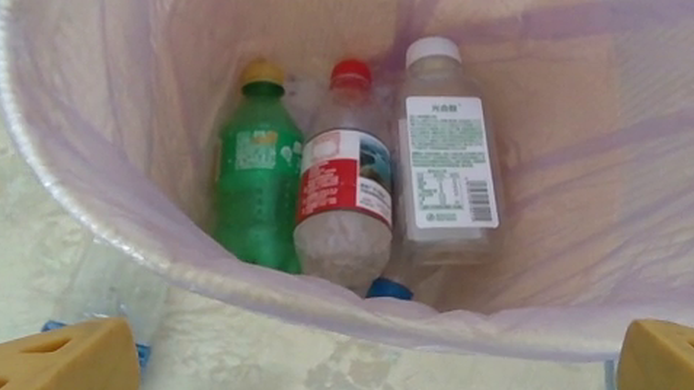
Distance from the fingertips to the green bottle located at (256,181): 11.8 inches.
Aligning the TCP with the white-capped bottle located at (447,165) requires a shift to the right.
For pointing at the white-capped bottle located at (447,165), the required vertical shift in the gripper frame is down.
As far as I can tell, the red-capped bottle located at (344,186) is 14.0 inches from the camera.
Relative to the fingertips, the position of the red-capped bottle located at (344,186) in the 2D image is higher.
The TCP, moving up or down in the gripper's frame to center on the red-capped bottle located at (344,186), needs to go 4.5 inches down.
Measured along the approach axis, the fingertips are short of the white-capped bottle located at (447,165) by 10.1 inches.
